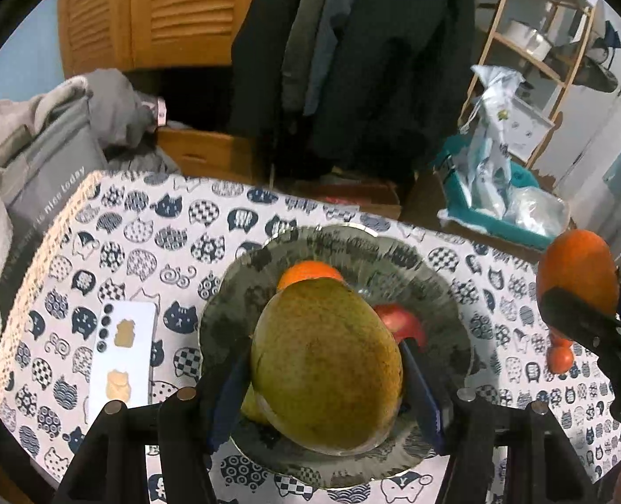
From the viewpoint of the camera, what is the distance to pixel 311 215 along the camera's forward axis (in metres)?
0.326

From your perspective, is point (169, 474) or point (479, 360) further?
point (479, 360)

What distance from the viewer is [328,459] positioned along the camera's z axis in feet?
0.628

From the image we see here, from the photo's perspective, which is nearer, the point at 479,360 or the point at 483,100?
the point at 479,360

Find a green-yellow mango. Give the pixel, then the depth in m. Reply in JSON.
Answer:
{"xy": [327, 365], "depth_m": 0.079}

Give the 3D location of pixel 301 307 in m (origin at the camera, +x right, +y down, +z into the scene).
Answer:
(-0.003, 0.019, 0.091)

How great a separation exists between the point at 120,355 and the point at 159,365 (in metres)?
0.044

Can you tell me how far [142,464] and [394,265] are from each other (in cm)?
30.2

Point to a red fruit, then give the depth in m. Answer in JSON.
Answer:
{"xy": [404, 323], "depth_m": 0.206}

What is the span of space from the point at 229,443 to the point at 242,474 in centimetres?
3.2

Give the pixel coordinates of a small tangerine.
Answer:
(311, 272)

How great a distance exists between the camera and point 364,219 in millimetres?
335

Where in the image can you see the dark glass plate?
(437, 290)

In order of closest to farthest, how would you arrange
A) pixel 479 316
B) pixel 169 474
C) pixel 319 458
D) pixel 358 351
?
pixel 169 474, pixel 358 351, pixel 319 458, pixel 479 316

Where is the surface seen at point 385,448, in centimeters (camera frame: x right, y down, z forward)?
(6.9, 18.3, 19.7)

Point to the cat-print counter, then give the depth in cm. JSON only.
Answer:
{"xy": [128, 246], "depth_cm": 27.8}

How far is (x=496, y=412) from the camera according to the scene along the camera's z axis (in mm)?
55

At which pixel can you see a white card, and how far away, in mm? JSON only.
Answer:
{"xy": [124, 356], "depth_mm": 209}

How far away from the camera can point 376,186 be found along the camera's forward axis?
740 millimetres

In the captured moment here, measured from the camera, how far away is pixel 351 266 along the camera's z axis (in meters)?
0.308

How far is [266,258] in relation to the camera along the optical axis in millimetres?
297

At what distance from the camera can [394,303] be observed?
286 millimetres

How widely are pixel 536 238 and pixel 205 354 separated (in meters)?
0.651
